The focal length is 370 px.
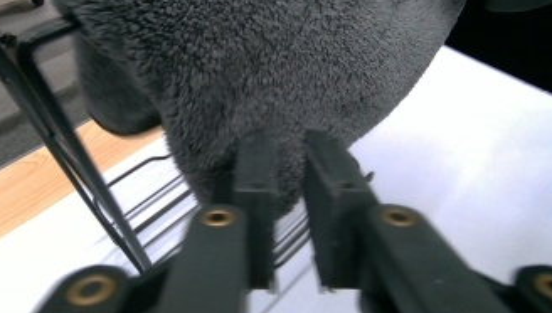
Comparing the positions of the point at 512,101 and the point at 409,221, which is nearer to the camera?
the point at 409,221

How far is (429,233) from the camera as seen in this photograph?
68 millimetres

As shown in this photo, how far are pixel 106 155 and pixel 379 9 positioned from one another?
334mm

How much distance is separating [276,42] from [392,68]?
0.196ft

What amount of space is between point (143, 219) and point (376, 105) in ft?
0.83

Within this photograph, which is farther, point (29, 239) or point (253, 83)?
point (29, 239)

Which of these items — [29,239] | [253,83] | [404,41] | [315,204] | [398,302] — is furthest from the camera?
[29,239]

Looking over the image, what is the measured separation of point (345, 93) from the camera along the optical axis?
151 millimetres

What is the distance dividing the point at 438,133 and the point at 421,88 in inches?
3.09

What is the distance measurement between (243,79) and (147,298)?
0.08 meters

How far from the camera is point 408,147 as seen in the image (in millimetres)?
413

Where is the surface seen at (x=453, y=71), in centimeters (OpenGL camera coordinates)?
(23.8, 11.5, -50.3)

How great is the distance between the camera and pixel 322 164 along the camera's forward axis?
0.10 meters

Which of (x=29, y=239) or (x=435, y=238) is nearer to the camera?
(x=435, y=238)

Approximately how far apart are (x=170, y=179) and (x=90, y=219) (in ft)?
0.27

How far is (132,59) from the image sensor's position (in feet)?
0.33

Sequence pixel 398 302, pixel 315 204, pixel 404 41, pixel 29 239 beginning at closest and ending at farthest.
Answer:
1. pixel 398 302
2. pixel 315 204
3. pixel 404 41
4. pixel 29 239

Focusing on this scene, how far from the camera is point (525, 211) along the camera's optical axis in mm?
370

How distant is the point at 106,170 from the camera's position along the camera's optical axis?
365 mm

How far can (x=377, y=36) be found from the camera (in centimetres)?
15.0

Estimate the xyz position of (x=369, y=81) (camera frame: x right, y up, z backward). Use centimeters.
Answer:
(3.9, 3.2, -15.5)

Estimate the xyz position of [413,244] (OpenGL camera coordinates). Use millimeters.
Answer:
(23, -15, -65)

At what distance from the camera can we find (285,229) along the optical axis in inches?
13.34
